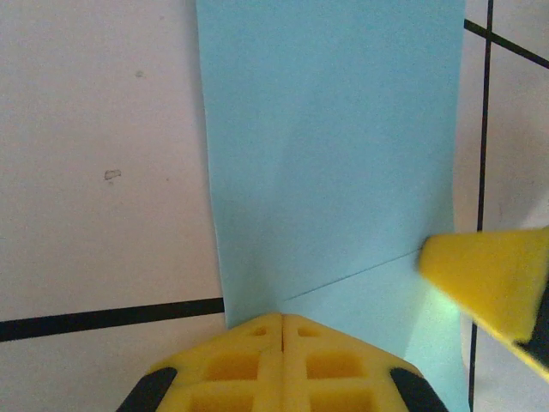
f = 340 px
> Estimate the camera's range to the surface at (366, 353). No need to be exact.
~7 cm
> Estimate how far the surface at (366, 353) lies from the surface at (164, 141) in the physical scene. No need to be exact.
~6 cm
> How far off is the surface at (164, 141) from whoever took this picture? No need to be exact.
~8 cm
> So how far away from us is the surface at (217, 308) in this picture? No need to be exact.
~9 cm
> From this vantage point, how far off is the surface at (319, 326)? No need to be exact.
~8 cm
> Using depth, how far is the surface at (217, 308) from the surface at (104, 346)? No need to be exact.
~3 cm
